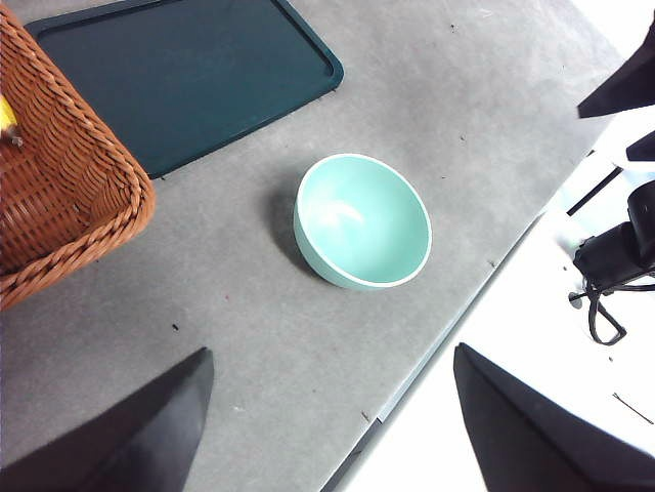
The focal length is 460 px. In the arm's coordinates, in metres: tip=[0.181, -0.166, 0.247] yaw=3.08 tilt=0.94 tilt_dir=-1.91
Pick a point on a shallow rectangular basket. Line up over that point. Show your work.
Shallow rectangular basket: pixel (76, 195)
Where the gripper would land: (217, 457)
Gap right in the picture ~ -0.121 m
Gap up in the picture ~ 0.161 m
Picture right, in the arm's axes = (cos(yaw), sin(yaw)) = (cos(3.08), sin(3.08)) = (-0.998, 0.062)
Picture up, in the arm's axes = (-sin(yaw), cos(yaw)) = (-0.062, -0.998)
Move = gap right * picture right + gap up * picture up = -0.121 * (-0.998, 0.062) + 0.161 * (-0.062, -0.998) = (0.111, -0.168) m
Goal = tip + move = (0.181, -0.166) + (0.111, -0.168) = (0.292, -0.334) m
Length of the move = sqrt(0.111**2 + (-0.168)**2) = 0.201 m
Lined up to begin with (within 0.02 m)? 0.201 >= 0.02, so no
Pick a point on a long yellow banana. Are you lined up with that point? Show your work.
Long yellow banana: pixel (10, 130)
Where the gripper would land: (217, 457)
Gap right in the picture ~ -0.162 m
Gap up in the picture ~ 0.180 m
Picture right, in the arm's axes = (cos(yaw), sin(yaw)) = (cos(3.08), sin(3.08)) = (-0.998, 0.062)
Picture up, in the arm's axes = (-sin(yaw), cos(yaw)) = (-0.062, -0.998)
Move = gap right * picture right + gap up * picture up = -0.162 * (-0.998, 0.062) + 0.180 * (-0.062, -0.998) = (0.151, -0.190) m
Goal = tip + move = (0.181, -0.166) + (0.151, -0.190) = (0.332, -0.356) m
Length of the move = sqrt(0.151**2 + (-0.190)**2) = 0.243 m
Lined up (within 0.02 m)? 0.243 >= 0.02, so no
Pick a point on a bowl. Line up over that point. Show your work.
Bowl: pixel (362, 230)
Where the gripper would land: (217, 457)
Gap right in the picture ~ 0.107 m
Gap up in the picture ~ 0.195 m
Picture right, in the arm's axes = (cos(yaw), sin(yaw)) = (cos(3.08), sin(3.08)) = (-0.998, 0.062)
Picture up, in the arm's axes = (-sin(yaw), cos(yaw)) = (-0.062, -0.998)
Move = gap right * picture right + gap up * picture up = 0.107 * (-0.998, 0.062) + 0.195 * (-0.062, -0.998) = (-0.119, -0.188) m
Goal = tip + move = (0.181, -0.166) + (-0.119, -0.188) = (0.062, -0.354) m
Length of the move = sqrt((-0.119)**2 + (-0.188)**2) = 0.222 m
Lined up to begin with (within 0.02 m)? 0.222 >= 0.02, so no
